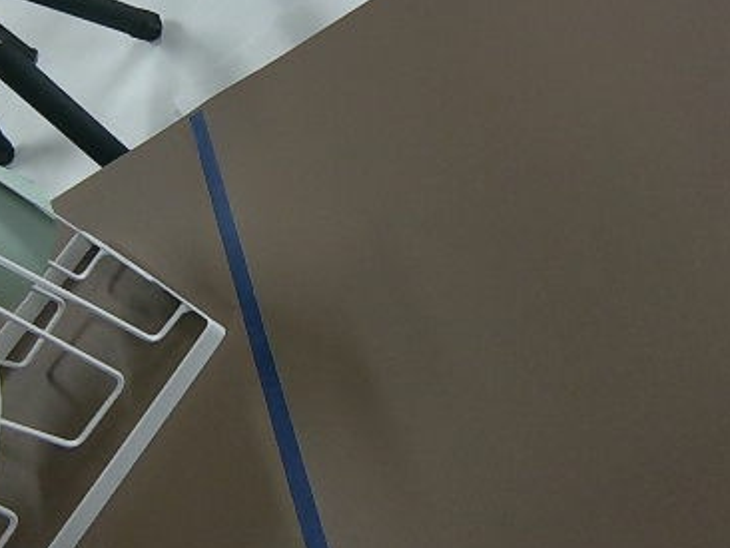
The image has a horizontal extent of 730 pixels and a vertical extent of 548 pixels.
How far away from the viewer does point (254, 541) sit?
0.414 meters

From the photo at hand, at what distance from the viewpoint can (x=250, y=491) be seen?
1.392 ft

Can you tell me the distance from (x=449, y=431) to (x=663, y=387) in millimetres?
90

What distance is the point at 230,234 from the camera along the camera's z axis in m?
0.495

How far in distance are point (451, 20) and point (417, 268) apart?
5.77 inches

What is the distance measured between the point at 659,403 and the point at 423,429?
0.326 feet

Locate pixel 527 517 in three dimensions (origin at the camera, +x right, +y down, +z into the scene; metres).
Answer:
(0.064, 0.096, 0.367)

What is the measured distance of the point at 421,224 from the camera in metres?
0.447

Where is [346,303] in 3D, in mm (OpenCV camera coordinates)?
(-9, 14, 446)

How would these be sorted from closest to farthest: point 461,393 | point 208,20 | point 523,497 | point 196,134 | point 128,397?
1. point 523,497
2. point 461,393
3. point 128,397
4. point 196,134
5. point 208,20

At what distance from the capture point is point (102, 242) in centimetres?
50.2

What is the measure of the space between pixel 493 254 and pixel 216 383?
0.150 meters

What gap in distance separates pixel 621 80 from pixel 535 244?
3.59 inches

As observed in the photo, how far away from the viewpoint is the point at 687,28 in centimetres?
43.1

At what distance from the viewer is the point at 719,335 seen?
36.5cm

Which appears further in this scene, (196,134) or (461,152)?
(196,134)

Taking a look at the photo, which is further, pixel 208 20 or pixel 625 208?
pixel 208 20

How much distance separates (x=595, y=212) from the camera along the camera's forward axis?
1.348ft

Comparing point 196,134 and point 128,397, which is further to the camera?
point 196,134

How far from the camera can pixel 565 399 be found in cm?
38.1

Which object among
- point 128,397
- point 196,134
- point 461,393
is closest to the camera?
point 461,393

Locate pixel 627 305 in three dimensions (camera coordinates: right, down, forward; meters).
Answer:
(0.110, 0.013, 0.386)

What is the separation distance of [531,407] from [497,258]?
7.3cm
